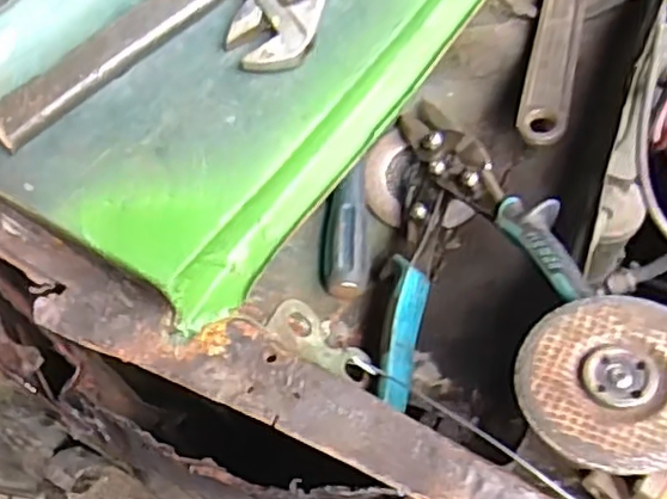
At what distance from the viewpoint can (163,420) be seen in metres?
0.71

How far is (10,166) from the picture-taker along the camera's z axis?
37.0 cm

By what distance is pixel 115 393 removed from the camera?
605 millimetres

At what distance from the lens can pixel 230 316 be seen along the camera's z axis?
1.260ft

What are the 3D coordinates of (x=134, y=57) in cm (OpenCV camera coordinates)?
(-10.0, -9.3, 38.9)

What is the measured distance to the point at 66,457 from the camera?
73.9 centimetres

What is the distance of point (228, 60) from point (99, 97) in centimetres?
6.7

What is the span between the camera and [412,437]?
36.2cm

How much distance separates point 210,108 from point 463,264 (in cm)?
19.4

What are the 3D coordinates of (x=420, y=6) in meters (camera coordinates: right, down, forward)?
(0.043, -0.124, 0.427)

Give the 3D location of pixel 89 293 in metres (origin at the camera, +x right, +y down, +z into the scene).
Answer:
(-0.124, 0.023, 0.377)

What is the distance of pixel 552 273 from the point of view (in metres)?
0.40

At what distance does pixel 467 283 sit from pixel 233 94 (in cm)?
18.8

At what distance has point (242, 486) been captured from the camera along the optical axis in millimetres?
456

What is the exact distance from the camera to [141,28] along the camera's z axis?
0.39 m
